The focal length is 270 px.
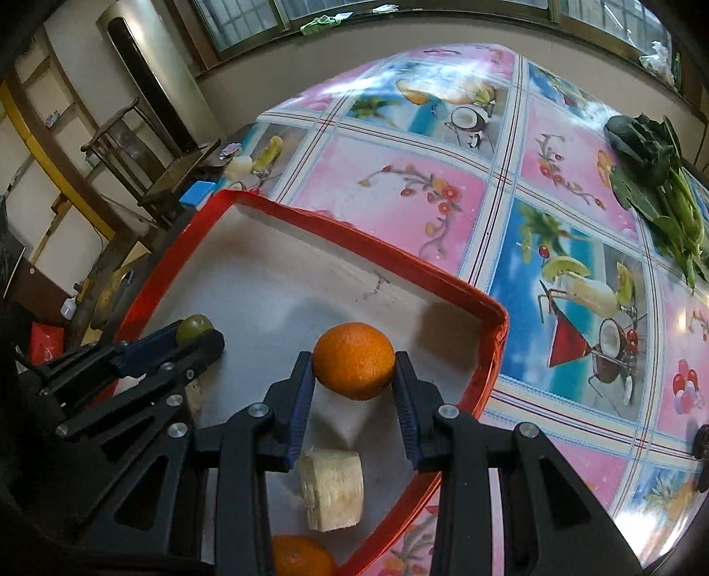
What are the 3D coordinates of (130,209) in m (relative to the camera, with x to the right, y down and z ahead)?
(-1.421, -0.532, 1.267)

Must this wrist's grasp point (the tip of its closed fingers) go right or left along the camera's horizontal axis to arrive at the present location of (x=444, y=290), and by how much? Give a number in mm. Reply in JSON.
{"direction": "right", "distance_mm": 40}

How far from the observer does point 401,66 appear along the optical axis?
198 millimetres

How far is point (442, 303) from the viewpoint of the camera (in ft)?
0.411

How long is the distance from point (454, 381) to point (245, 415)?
3.45 inches

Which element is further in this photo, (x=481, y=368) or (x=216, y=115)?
(x=216, y=115)

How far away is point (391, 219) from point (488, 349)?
0.311 ft

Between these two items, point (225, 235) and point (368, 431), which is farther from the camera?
point (225, 235)

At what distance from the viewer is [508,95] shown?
0.170 m

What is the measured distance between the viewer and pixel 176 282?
6.32 inches

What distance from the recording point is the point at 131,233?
1165mm

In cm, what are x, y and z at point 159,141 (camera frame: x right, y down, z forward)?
(-106.0, -83.0, 105.4)

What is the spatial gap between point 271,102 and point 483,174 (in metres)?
1.432

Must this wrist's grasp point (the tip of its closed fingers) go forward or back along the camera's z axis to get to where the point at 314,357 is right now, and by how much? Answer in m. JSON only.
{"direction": "back", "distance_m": 0.020}

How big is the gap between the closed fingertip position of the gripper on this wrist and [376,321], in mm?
25

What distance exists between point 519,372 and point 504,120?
190 mm

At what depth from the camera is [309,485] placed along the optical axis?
0.266 ft

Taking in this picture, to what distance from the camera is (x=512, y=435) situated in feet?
0.215

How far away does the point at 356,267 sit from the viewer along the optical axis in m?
0.147

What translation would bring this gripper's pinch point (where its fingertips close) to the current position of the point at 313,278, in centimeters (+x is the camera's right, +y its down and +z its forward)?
(-2.2, -4.4, 2.1)

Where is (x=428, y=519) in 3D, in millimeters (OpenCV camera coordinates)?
(34, 101, 86)

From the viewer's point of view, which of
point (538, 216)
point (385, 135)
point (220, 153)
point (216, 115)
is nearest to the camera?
point (538, 216)

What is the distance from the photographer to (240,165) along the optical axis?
195 mm

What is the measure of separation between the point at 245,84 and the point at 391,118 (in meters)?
1.447

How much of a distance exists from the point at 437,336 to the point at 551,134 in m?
0.205

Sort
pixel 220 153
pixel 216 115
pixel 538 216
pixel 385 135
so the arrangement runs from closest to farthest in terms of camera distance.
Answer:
pixel 538 216 → pixel 385 135 → pixel 220 153 → pixel 216 115
